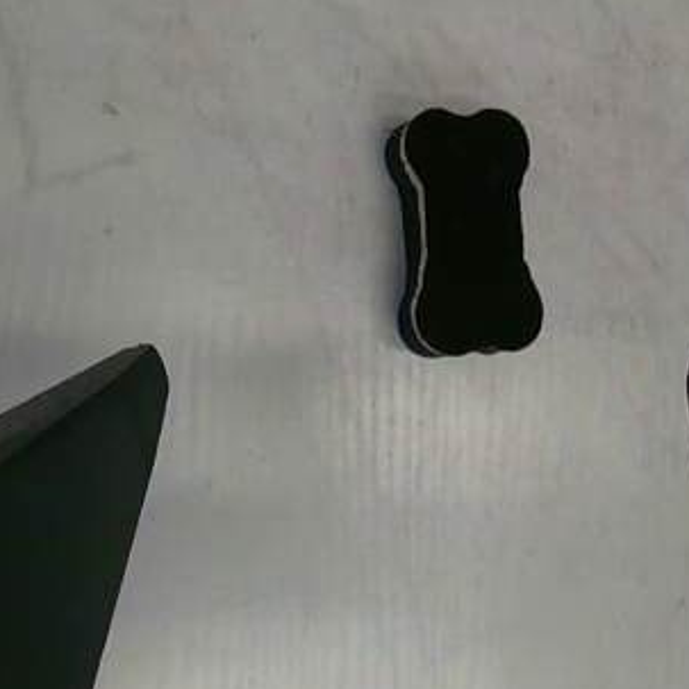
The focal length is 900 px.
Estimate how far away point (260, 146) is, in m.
0.253
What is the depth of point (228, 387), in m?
0.244
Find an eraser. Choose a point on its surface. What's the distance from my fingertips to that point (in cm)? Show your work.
Where the fingertips would meet: at (423, 365), depth ≈ 14.9 cm
Eraser: at (467, 230), depth ≈ 25.2 cm
Forward = object depth - fingertip depth = 25.2 - 14.9 = 10.3 cm
Right of the fingertips ≈ 1.1 cm
Down from the fingertips ≈ -2.6 cm
Total distance = √(forward² + right² + down²) = √(10.3² + 1.1² + (-2.6)²) = 10.7 cm
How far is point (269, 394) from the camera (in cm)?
24.8
